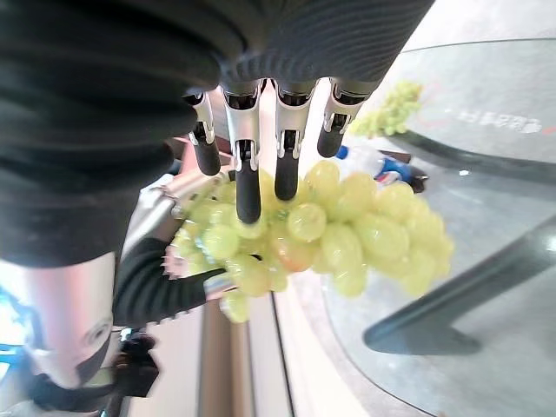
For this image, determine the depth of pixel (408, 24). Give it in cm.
Pixel (408, 24) sits about 7.5 centimeters away.
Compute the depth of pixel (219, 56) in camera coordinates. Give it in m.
0.064 meters.
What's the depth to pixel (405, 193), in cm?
Pixel (405, 193) sits about 17.1 centimeters away.
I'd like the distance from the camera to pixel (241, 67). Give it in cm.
8.2 centimeters or so.
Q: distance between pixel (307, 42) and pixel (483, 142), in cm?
Approximately 65.1 centimeters.
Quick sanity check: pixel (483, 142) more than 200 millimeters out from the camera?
Yes.
